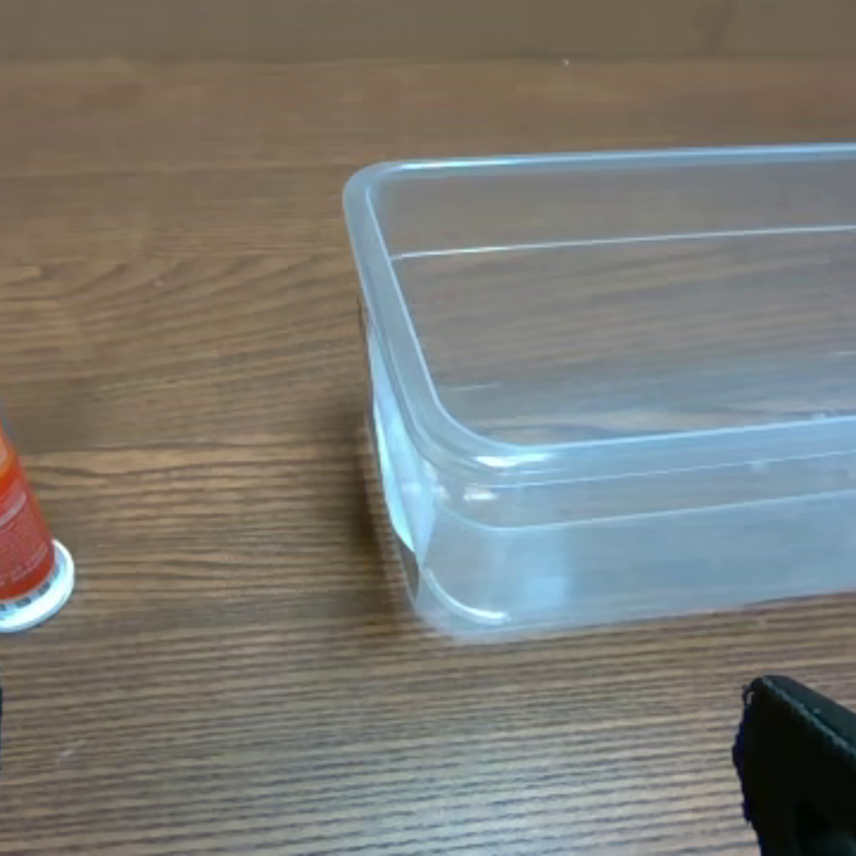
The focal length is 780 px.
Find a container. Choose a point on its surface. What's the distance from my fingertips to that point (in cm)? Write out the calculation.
Where the fingertips would meet: pixel (360, 704), depth ≈ 9.5 cm
Container: pixel (731, 405), depth ≈ 32.4 cm
Forward = object depth - fingertip depth = 32.4 - 9.5 = 22.9 cm
Right of the fingertips ≈ 15.3 cm
Down from the fingertips ≈ -4.4 cm
Distance = √(forward² + right² + down²) = √(22.9² + 15.3² + (-4.4)²) = 27.9 cm
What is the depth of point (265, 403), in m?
0.31
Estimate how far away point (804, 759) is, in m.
0.08
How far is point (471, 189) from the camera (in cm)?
25.3
